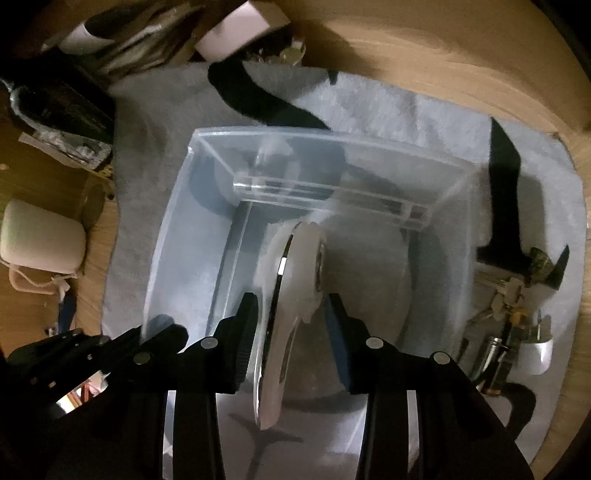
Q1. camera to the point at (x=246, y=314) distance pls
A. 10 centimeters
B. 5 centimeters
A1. A. 10 centimeters

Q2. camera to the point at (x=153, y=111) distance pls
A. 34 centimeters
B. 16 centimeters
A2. B. 16 centimeters

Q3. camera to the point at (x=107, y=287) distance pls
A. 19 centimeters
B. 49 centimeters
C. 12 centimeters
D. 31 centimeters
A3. A. 19 centimeters

